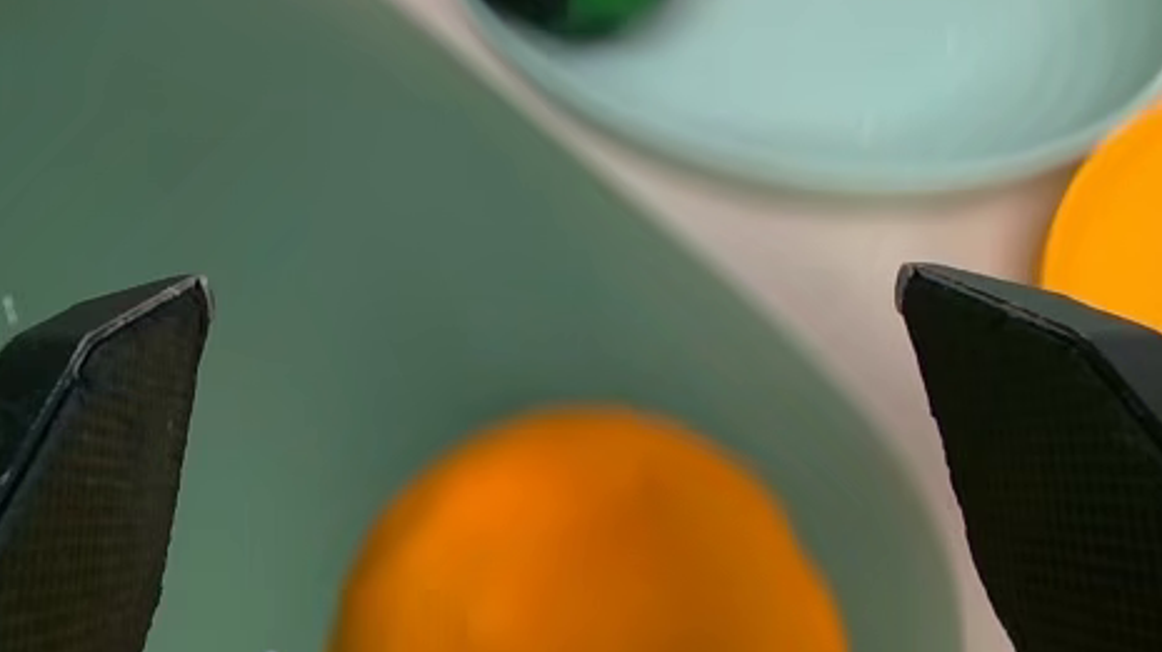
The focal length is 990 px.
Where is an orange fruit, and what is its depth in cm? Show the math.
Position in the image: (593, 630)
Edges: (338, 618), (838, 618)
Size in pixels = 838 − 338 = 500 px
True size ≈ 6.5 cm
Depth = focal length × true size / size in pixels = 990 × 6.5 / 500 = 12.9 cm
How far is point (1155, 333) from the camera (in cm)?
7.4
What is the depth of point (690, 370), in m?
0.200
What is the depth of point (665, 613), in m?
0.120
